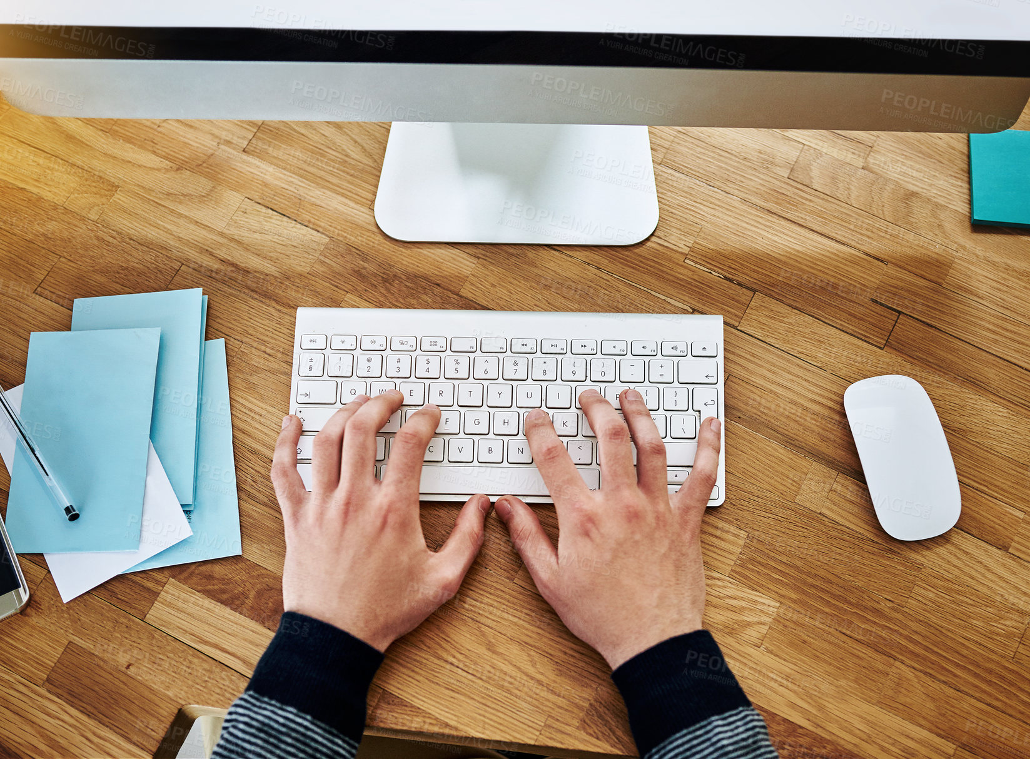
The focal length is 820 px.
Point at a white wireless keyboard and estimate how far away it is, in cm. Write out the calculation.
Pixel: (507, 385)
Endpoints: (294, 379), (720, 388)
Span in the image = √((720 − 294)² + (388 − 379)²) = 426 px
Actual span ≈ 28.3 cm
Distance = focal length × actual span / span in the image = 820 × 28.3 / 426 = 54.5 cm
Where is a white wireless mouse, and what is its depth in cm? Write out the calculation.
Pixel: (903, 456)
Endpoints: (875, 378), (932, 537)
Span in the image = √((932 − 875)² + (537 − 378)²) = 169 px
Actual span ≈ 11.0 cm
Distance = focal length × actual span / span in the image = 820 × 11.0 / 169 = 53.4 cm
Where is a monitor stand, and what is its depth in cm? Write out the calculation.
Pixel: (517, 184)
Endpoints: (379, 181), (653, 185)
Span in the image = √((653 − 379)² + (185 − 181)²) = 274 px
Actual span ≈ 19.6 cm
Distance = focal length × actual span / span in the image = 820 × 19.6 / 274 = 58.7 cm
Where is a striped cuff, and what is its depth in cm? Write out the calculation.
Pixel: (318, 673)
Endpoints: (270, 643), (364, 703)
Span in the image = √((364 − 270)² + (703 − 643)²) = 112 px
Actual span ≈ 6.6 cm
Distance = focal length × actual span / span in the image = 820 × 6.6 / 112 = 48.3 cm
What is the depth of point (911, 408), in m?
0.545
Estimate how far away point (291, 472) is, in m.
0.526
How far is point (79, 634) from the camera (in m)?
0.521
